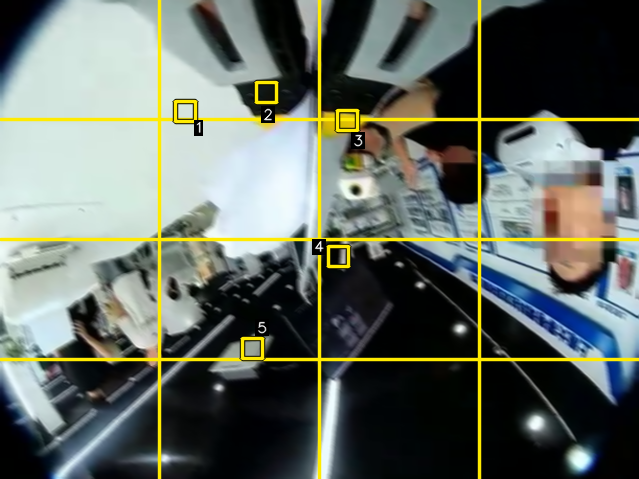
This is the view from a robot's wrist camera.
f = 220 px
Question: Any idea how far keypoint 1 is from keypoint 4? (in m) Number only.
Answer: 5.64

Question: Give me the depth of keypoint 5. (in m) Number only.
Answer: 3.15

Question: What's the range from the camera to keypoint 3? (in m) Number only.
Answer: 0.08

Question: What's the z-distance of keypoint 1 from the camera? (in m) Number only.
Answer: 0.24

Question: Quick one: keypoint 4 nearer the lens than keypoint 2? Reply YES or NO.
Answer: NO

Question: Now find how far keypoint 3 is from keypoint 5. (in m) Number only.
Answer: 3.73

